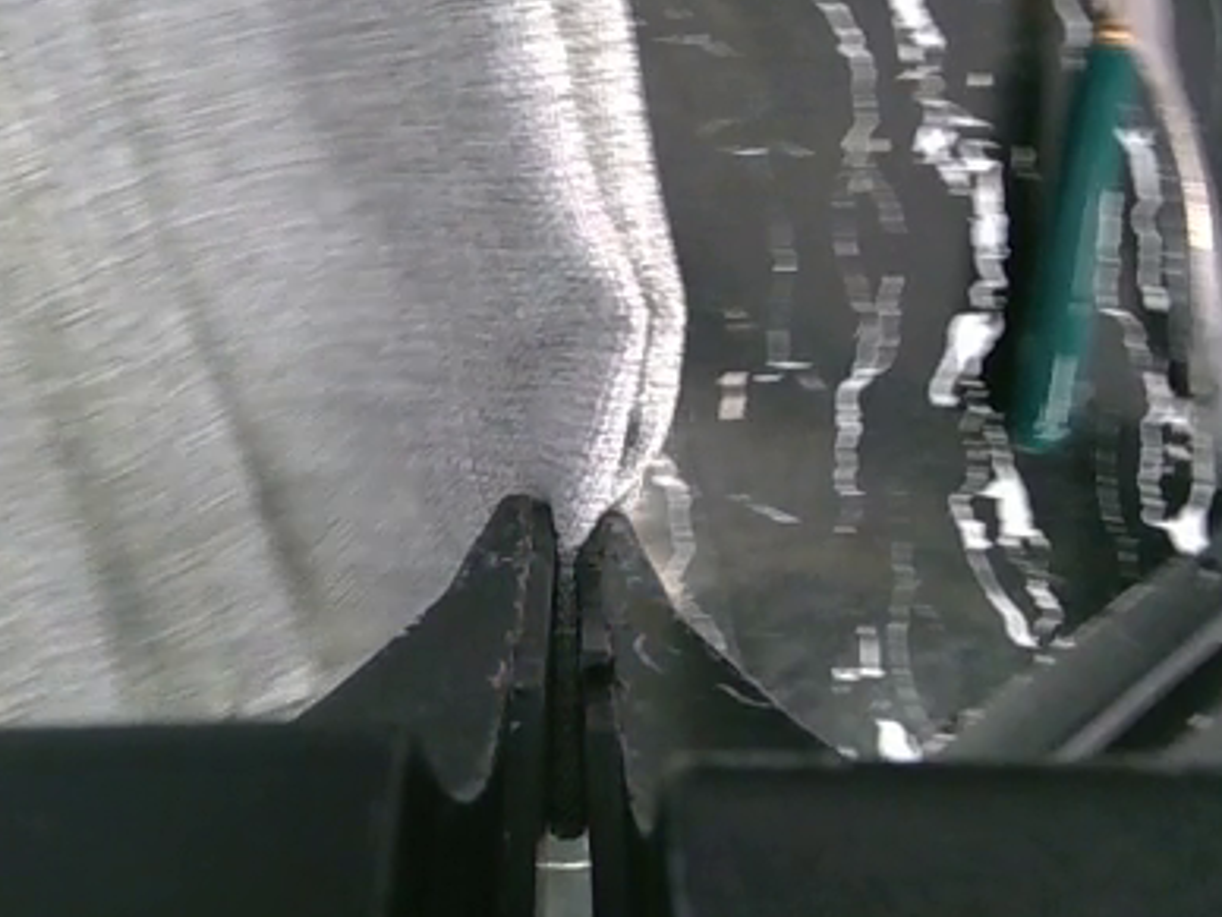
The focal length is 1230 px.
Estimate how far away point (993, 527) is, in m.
0.261
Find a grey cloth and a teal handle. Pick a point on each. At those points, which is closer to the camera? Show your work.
Grey cloth: pixel (124, 212), depth ≈ 16.2 cm
Teal handle: pixel (1053, 338), depth ≈ 24.9 cm
Compare the depths: 16.2 < 24.9
Closer: grey cloth
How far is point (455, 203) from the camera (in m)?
0.159
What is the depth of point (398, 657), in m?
0.096
